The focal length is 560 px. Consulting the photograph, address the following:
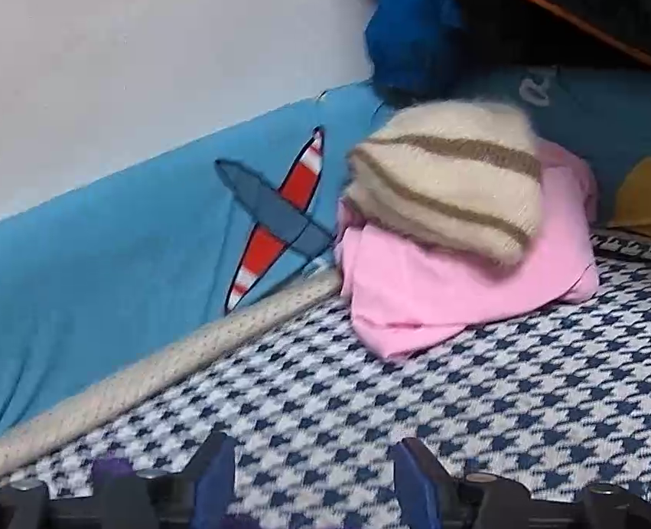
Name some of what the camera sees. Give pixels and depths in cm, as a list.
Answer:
- pink garment (456, 288): 44.6 cm

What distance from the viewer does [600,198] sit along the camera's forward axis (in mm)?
513

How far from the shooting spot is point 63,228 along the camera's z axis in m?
0.463

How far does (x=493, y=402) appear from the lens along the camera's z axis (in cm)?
36.2

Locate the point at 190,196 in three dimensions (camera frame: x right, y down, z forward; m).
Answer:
(-0.124, -0.064, 0.516)

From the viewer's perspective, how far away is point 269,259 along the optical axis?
0.548m

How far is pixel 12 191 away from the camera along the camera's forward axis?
49.3 cm

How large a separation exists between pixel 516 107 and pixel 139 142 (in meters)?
0.375

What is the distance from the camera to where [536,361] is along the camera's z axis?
0.386 metres

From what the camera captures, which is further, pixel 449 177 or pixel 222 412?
pixel 449 177

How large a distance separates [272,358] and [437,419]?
6.36 inches

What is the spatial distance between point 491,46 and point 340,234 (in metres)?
0.250

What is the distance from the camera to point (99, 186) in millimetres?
494

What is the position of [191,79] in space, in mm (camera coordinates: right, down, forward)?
(-140, -199, 575)

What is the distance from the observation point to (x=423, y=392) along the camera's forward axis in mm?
386

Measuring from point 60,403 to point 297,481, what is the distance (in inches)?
9.27

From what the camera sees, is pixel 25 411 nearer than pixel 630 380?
No

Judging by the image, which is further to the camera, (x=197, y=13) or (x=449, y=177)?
(x=197, y=13)
